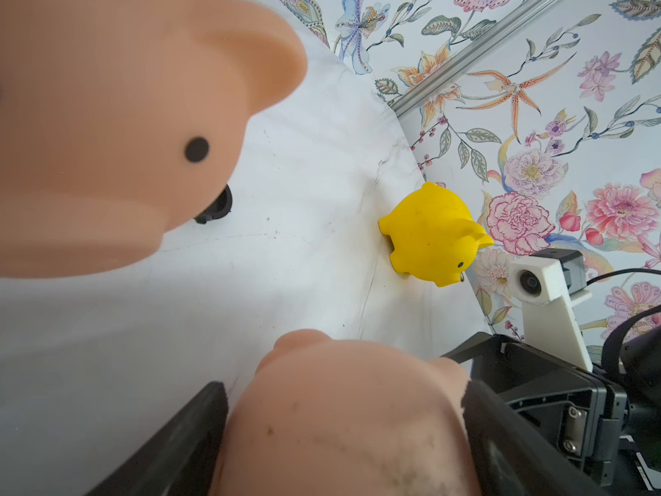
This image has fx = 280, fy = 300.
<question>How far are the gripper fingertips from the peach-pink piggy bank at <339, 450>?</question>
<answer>roughly 1.1 inches</answer>
